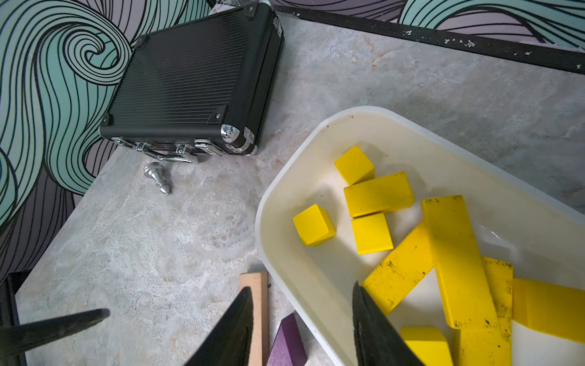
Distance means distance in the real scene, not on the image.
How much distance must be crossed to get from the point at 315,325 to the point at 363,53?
11.86 inches

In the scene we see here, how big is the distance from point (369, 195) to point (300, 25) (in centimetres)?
30.0

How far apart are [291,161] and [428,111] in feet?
0.537

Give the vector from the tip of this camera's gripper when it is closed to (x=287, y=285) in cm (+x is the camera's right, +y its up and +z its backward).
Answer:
(-0.9, -2.8, -7.1)

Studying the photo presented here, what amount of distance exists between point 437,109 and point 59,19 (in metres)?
0.606

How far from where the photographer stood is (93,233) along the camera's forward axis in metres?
0.383

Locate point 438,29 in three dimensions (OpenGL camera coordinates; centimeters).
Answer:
(18.7, 18.7, -27.1)

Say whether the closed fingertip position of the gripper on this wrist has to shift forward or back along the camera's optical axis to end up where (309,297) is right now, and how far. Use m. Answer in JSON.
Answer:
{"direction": "forward", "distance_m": 0.078}

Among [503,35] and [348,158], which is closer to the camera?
[348,158]

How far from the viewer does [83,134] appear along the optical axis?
435 millimetres

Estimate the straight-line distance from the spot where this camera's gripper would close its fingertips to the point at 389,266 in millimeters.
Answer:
122

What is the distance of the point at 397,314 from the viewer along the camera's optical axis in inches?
7.26

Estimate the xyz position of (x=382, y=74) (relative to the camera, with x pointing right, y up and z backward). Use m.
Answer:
(0.108, 0.126, -0.262)

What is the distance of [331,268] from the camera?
215 millimetres

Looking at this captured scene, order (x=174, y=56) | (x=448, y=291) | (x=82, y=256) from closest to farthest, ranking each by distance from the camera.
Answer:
1. (x=448, y=291)
2. (x=174, y=56)
3. (x=82, y=256)

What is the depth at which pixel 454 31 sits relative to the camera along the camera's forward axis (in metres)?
0.261

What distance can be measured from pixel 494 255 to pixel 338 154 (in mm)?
156

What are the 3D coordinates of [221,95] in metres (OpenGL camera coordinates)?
(-0.097, 0.101, -0.262)

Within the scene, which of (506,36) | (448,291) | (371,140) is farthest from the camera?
(506,36)

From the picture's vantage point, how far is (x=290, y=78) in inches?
12.42

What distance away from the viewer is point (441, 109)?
0.735 ft

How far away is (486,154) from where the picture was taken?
0.647ft

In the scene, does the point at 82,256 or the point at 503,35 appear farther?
the point at 82,256

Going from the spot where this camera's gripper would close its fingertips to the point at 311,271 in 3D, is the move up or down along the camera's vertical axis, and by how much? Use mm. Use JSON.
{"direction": "down", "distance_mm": 38}

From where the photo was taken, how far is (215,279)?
0.864 ft

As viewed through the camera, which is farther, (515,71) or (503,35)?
(503,35)

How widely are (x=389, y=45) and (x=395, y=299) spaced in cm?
27.9
